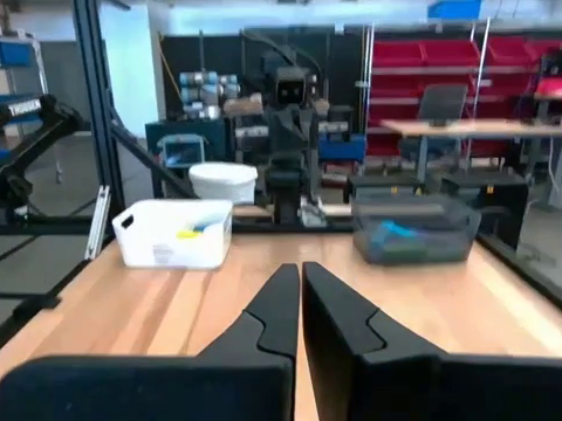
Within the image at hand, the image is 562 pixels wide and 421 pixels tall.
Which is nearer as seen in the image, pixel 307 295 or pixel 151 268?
pixel 307 295

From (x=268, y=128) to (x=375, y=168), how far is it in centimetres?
377.3

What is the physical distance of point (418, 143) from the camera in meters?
3.438

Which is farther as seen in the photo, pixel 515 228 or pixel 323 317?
pixel 515 228

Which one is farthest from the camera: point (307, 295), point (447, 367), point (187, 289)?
point (187, 289)

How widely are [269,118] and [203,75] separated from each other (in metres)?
2.437

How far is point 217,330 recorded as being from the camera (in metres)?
0.481

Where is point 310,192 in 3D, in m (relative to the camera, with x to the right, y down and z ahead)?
(0.060, -0.037, 0.781)

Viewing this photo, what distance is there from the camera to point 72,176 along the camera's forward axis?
4.210 meters

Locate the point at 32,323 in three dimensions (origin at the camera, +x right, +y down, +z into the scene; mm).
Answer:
(-337, 153, 492)

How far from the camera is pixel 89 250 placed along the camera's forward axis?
0.689 meters

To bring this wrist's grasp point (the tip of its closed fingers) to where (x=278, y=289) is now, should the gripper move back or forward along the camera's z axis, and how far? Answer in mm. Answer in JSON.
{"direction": "back", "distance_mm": 25}

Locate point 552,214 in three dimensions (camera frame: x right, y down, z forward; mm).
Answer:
(2301, 35, 3310)

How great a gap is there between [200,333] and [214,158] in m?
2.363

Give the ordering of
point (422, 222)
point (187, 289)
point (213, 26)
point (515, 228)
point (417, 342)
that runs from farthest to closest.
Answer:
point (213, 26)
point (515, 228)
point (422, 222)
point (187, 289)
point (417, 342)

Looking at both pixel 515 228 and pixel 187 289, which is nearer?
pixel 187 289

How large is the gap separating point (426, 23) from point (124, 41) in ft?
11.244

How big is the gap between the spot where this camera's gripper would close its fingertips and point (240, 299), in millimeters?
459

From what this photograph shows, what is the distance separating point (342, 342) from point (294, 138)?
479mm

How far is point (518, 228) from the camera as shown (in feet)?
8.090

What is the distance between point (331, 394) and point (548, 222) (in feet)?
12.173

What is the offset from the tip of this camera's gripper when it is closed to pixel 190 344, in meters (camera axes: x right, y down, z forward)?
(-0.117, 0.145, 0.347)

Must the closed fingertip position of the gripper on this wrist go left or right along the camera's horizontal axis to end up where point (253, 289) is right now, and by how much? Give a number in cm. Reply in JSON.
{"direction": "left", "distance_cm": 4.8}

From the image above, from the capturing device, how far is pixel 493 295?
0.563 m

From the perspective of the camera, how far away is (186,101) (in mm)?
2840

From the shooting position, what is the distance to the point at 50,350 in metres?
0.442

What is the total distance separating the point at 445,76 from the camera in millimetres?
4042
